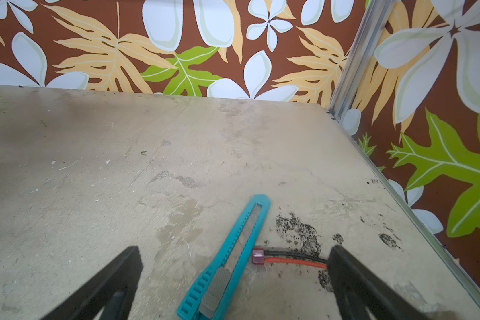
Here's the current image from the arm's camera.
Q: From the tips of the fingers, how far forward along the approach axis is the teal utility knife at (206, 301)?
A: 24 mm
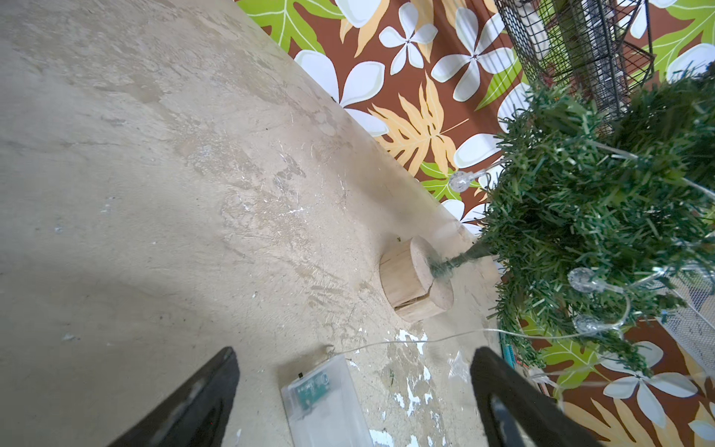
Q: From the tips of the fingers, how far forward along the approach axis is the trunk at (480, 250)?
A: 171 mm
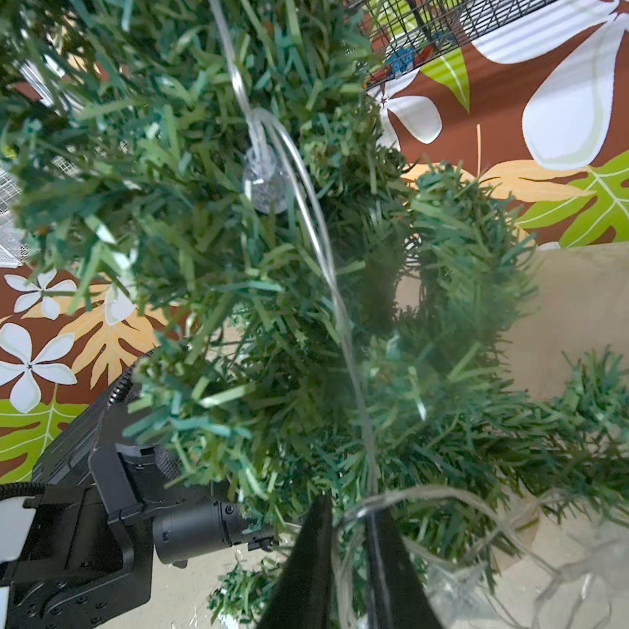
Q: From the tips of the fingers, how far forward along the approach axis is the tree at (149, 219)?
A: 21 mm
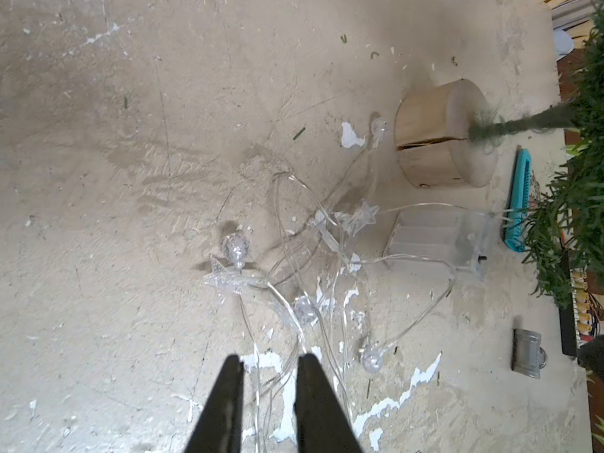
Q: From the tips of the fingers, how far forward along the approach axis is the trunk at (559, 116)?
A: 202 mm
